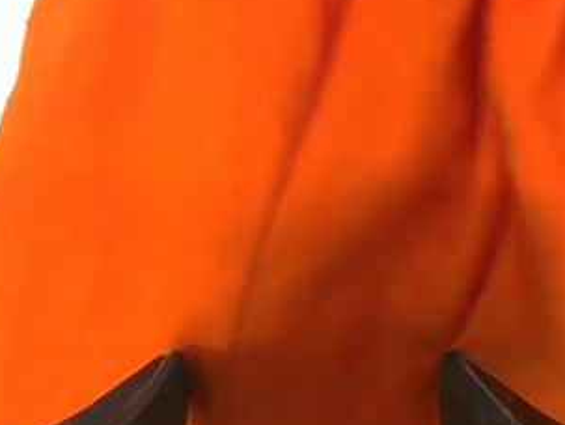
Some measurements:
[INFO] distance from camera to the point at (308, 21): 0.132m.
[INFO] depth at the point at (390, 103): 0.127m.
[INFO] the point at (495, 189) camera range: 0.128m.
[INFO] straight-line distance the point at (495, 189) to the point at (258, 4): 0.053m.
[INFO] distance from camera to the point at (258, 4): 0.133m.
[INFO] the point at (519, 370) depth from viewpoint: 0.130m.
